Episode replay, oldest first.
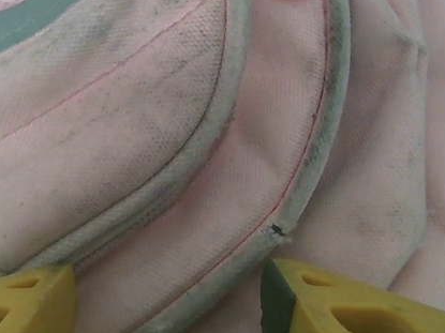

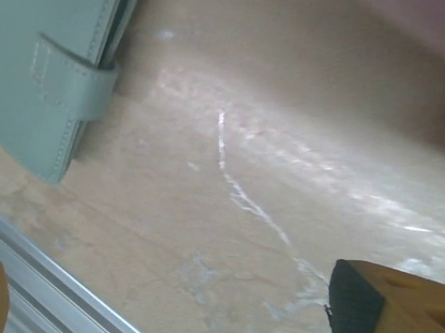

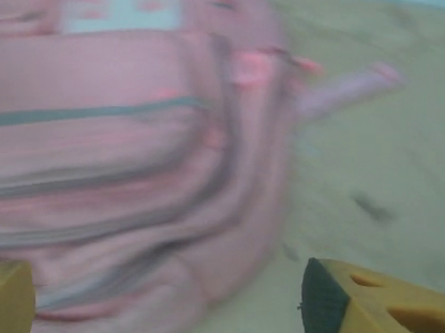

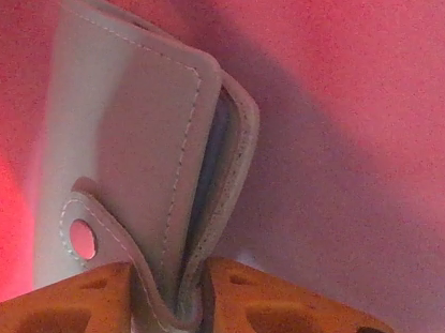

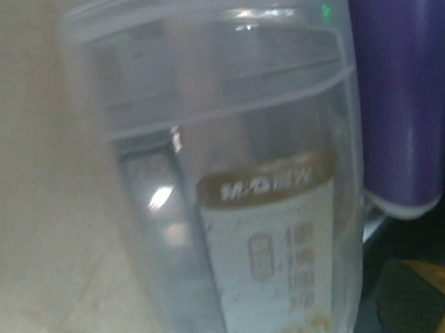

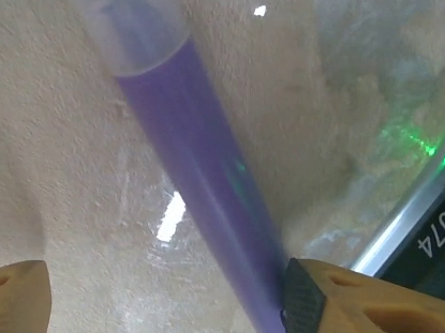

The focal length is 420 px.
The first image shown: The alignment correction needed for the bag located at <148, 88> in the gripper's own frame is 0 centimeters left and 4 centimeters up.
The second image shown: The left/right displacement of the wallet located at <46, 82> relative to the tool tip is 5 centimeters left.
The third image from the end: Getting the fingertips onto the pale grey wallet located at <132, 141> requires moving 1 centimeter left, 3 centimeters up and 1 centimeter forward.
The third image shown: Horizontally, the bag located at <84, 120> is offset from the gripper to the left.
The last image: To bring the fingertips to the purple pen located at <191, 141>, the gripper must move 0 centimeters right, 3 centimeters up and 0 centimeters forward.
